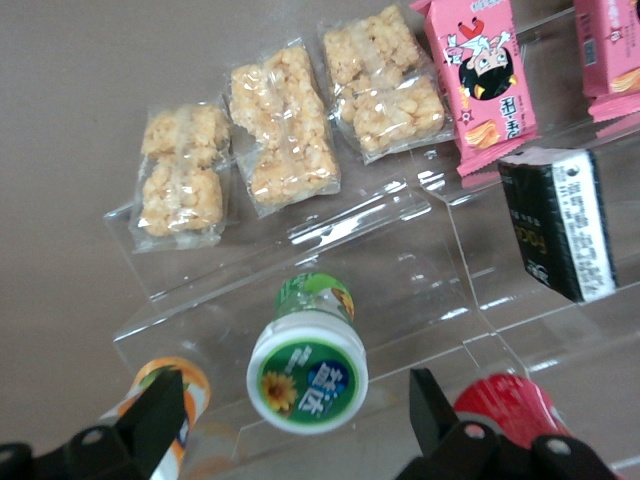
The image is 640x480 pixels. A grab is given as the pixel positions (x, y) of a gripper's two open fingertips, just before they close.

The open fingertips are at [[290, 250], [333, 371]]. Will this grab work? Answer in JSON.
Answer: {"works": false, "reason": "finger_hits_object"}

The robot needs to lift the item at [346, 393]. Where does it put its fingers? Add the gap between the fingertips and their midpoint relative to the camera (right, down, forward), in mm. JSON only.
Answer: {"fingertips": [[239, 341], [383, 358]], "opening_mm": 76, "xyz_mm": [-7, 57, 201]}

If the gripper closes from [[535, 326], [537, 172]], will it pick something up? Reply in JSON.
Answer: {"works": false, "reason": "finger_hits_object"}

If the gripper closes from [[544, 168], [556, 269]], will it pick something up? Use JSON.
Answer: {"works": false, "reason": "too_narrow"}

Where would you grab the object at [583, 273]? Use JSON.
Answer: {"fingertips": [[547, 137], [553, 296]]}

